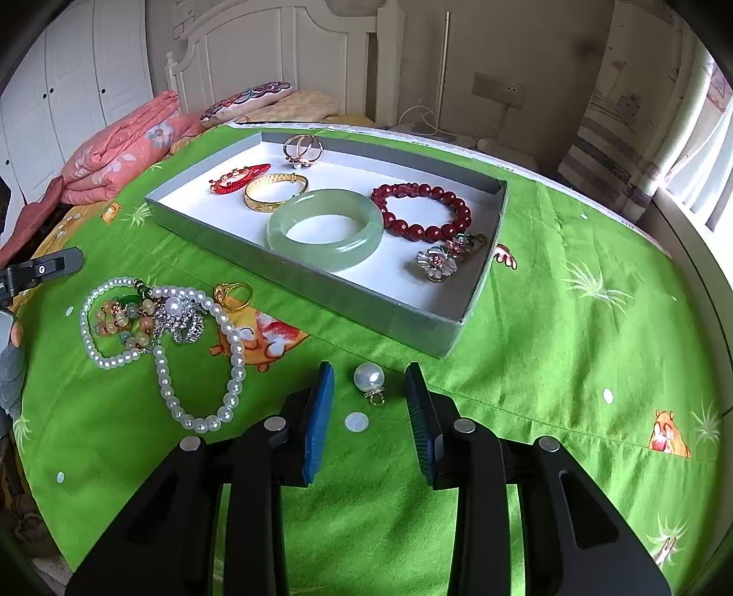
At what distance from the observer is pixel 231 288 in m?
0.162

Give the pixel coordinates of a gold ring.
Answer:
[234,296]

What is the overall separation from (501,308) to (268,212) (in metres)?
0.189

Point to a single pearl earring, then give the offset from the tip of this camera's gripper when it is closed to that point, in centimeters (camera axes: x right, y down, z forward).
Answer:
(369, 379), offset (-0.1, -0.3, -0.7)

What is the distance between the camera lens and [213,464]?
0.063 meters

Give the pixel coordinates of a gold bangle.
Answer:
(270, 195)

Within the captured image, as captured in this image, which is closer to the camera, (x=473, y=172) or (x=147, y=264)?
(x=147, y=264)

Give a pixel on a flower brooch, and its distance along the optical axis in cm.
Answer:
(440, 264), 16.1 cm

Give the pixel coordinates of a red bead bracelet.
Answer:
(422,211)

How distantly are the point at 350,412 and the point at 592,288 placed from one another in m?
0.202

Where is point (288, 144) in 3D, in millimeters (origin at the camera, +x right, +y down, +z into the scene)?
(-94, -186, 285)

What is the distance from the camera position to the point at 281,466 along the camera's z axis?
6.7 centimetres

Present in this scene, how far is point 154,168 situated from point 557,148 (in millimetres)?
1105

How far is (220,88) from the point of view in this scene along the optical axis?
1.015 meters

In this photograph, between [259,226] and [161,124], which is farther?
[161,124]

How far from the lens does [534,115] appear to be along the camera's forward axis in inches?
26.06

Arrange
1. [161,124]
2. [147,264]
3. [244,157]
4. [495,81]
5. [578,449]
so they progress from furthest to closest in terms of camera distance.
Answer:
[161,124] → [495,81] → [244,157] → [147,264] → [578,449]

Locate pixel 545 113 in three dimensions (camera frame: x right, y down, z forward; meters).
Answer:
(0.582, -0.626, 0.637)

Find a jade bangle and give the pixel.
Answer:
(325, 229)

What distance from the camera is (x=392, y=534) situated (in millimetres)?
85

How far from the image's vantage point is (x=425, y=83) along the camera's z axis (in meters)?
0.750

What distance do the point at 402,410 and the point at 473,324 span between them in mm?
64

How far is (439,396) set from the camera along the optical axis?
95 mm
